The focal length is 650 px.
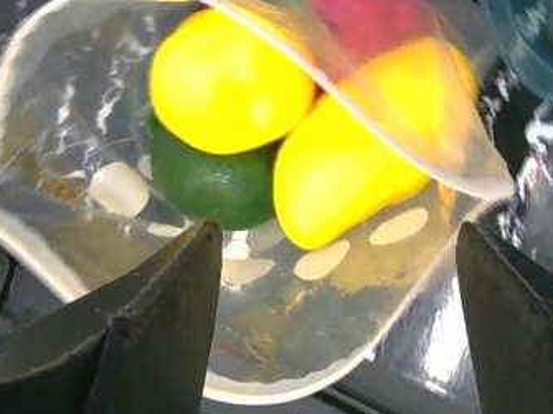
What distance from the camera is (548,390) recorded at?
0.269ft

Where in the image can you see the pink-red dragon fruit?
(372, 14)

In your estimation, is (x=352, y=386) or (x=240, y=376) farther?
(x=352, y=386)

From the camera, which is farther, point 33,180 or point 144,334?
point 33,180

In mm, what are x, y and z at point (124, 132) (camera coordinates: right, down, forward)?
(-71, -35, 311)

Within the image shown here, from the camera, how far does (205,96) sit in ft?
0.93

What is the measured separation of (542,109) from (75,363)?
366mm

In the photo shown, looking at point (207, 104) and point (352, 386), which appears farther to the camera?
point (352, 386)

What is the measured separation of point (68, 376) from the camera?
73 millimetres

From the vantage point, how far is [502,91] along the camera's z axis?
38.8 centimetres

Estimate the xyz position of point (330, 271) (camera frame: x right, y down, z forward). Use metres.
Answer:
(0.026, 0.030, 0.304)

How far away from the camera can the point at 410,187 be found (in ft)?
0.99

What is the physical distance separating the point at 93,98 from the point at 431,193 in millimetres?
159

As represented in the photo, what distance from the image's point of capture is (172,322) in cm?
11.1

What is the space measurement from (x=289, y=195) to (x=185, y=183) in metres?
0.05

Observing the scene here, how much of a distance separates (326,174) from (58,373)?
9.30 inches

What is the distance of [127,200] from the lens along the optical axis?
31.0 cm

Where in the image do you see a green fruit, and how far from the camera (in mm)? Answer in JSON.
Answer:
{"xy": [212, 178], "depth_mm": 323}

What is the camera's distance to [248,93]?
285 millimetres
